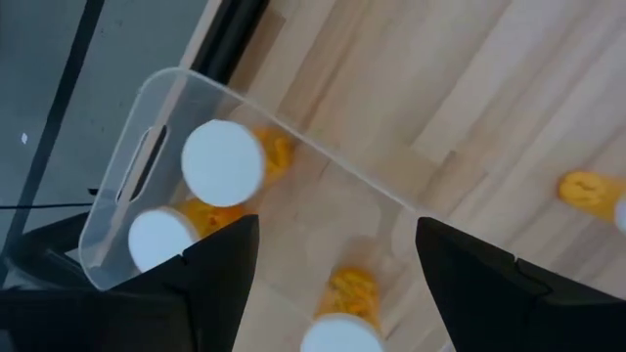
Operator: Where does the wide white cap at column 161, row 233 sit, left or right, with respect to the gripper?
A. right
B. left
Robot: B
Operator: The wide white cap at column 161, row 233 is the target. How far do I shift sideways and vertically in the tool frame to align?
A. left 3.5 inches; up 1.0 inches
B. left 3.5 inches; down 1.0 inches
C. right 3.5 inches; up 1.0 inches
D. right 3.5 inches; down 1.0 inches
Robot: B
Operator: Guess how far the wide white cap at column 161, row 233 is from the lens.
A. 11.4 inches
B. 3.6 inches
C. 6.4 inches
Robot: C
